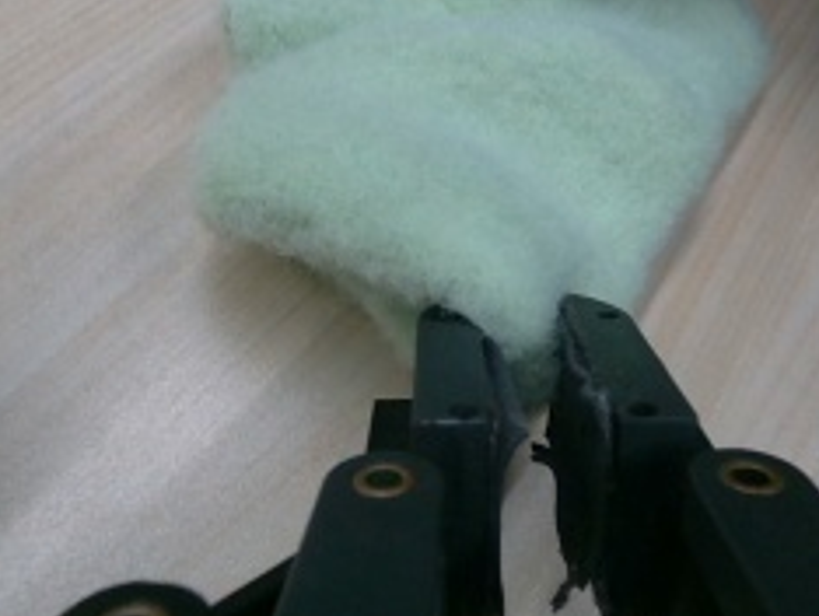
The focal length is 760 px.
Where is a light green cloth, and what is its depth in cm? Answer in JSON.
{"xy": [477, 113], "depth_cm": 10.3}
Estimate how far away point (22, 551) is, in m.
0.10
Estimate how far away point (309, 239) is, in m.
0.09
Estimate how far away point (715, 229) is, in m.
0.14
